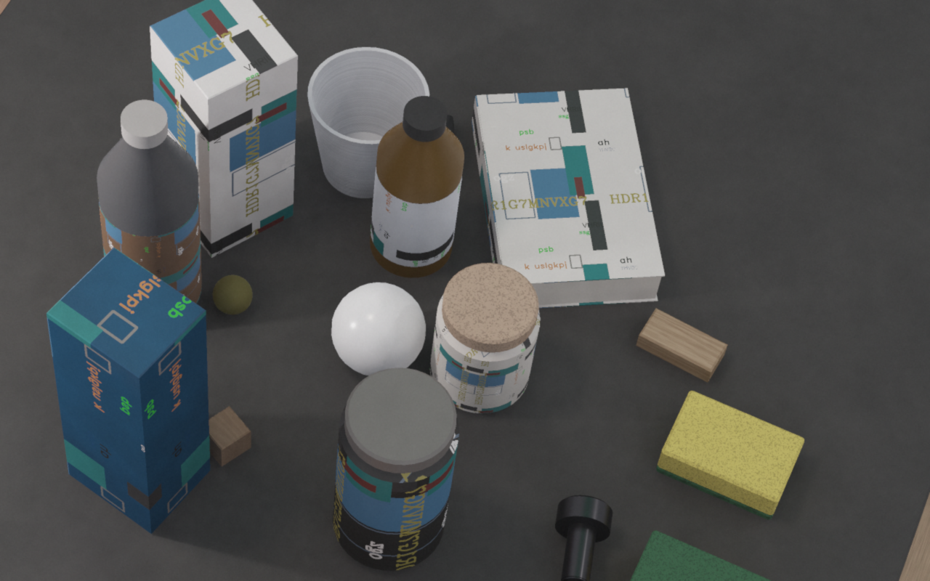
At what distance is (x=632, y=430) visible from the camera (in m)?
1.607

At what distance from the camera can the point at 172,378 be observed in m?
1.403

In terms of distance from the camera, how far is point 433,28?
1.792 meters

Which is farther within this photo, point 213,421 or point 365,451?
point 213,421

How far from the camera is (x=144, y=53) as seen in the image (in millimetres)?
1755

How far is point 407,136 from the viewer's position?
5.101ft

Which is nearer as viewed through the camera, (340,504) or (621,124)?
(340,504)

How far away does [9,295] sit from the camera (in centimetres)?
162.6

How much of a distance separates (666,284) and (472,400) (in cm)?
19.1

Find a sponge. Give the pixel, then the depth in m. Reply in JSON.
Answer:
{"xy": [729, 454], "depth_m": 1.568}

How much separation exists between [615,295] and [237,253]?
280mm

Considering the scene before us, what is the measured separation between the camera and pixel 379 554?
1.506 meters

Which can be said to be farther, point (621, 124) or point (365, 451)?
point (621, 124)

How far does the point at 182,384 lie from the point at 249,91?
21.9 cm

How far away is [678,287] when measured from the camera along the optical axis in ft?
5.500

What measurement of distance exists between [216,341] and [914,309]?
518 mm

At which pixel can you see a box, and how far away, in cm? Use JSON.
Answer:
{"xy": [132, 388], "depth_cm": 137.4}

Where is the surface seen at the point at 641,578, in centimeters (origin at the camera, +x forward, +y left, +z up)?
(150.8, -11.8, -19.3)

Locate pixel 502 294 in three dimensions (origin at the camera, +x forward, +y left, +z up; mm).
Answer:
(1544, -26, -3)
